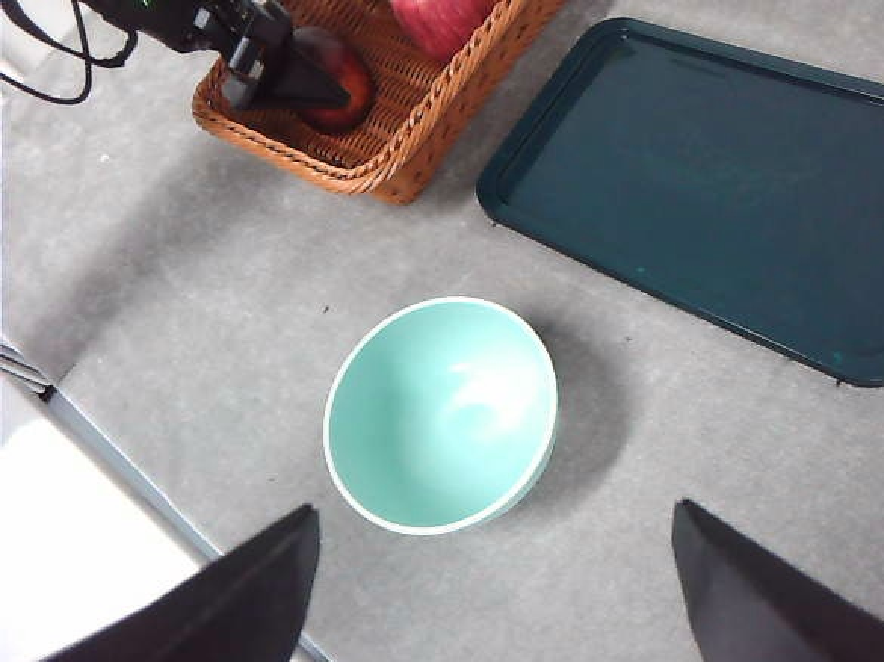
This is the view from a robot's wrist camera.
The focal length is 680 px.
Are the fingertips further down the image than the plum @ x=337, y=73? Yes.
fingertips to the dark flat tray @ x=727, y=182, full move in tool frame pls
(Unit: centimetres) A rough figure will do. 13 centimetres right, then 3 centimetres up, then 29 centimetres forward.
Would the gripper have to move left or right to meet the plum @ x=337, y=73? Left.
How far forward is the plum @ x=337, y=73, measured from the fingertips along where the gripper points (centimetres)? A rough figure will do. About 39 centimetres.
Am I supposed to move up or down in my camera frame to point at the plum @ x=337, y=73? Up.
